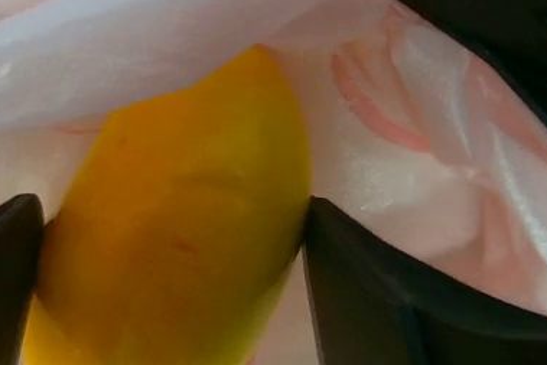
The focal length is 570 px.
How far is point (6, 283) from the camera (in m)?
0.121
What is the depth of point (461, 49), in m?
0.128
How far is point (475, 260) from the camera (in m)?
0.175
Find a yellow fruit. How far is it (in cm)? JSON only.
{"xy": [172, 240], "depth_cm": 12.0}
